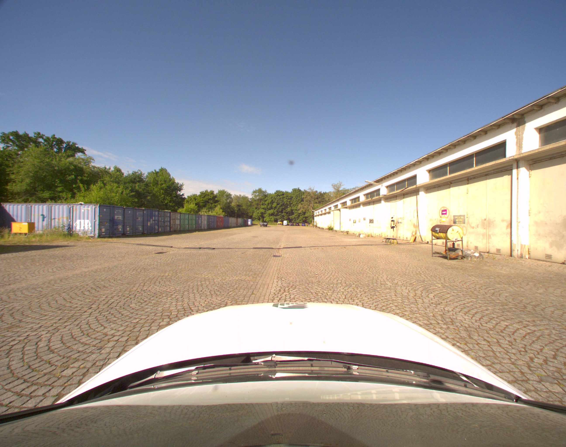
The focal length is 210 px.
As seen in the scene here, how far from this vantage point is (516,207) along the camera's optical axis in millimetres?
8330

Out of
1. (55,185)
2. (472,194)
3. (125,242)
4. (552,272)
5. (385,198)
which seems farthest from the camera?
(55,185)

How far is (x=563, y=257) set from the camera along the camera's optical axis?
6.99 metres

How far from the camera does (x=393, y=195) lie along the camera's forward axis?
18248 millimetres

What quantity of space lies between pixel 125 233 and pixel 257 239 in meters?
11.5

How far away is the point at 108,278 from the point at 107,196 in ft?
85.6

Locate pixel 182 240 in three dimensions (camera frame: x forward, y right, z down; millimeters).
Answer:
(17548, -8630, 1472)

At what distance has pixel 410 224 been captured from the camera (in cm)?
1577

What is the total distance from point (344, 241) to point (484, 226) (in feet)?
26.8

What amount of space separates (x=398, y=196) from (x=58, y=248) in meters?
22.4

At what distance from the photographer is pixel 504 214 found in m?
8.90

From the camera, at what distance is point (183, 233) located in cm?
2652

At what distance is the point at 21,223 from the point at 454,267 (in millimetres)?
24531

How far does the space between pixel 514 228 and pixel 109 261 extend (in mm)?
16166

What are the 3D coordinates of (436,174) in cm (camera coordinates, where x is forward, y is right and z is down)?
(1332, 939, -298)

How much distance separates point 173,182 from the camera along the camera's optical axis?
197 ft

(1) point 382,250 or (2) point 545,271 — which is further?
(1) point 382,250

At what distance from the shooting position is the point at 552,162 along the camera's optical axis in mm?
7295

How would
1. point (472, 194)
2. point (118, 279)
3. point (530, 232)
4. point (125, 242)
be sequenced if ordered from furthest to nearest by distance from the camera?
point (125, 242), point (472, 194), point (530, 232), point (118, 279)

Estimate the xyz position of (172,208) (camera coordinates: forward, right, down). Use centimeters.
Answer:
(5837, -3163, -367)

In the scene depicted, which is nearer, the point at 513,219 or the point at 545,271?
the point at 545,271

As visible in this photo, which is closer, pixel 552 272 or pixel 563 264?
pixel 552 272

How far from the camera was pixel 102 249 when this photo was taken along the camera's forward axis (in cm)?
1106
